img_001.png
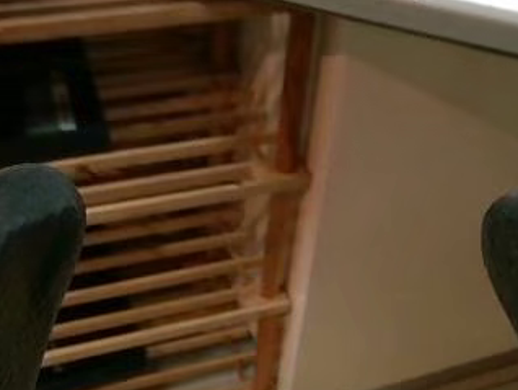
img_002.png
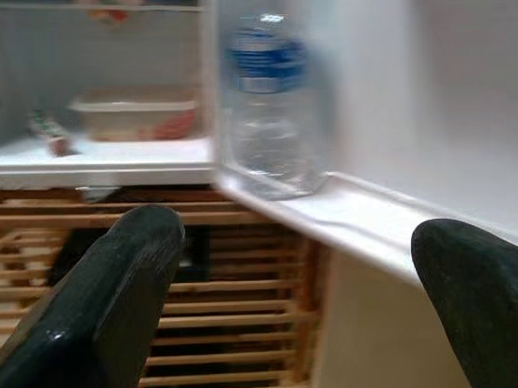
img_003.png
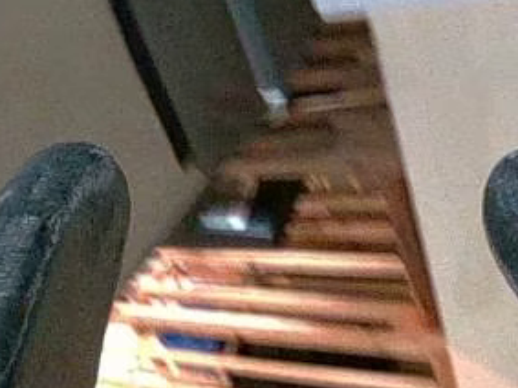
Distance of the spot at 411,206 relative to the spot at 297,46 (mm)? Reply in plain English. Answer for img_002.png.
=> roughly 170 millimeters
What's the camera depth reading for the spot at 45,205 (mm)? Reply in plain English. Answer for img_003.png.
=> It's 79 millimeters away.
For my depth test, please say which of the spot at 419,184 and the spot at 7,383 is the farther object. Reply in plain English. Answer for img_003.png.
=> The spot at 419,184 is further away.
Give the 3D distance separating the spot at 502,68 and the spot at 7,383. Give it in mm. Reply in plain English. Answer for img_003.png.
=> My estimate is 337 millimeters.
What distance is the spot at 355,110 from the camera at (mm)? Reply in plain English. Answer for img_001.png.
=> I'd say 620 millimeters.
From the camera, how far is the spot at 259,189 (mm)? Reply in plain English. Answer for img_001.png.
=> Looks like 675 millimeters.
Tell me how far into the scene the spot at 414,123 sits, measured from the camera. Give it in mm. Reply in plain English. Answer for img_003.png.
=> Close to 409 millimeters.
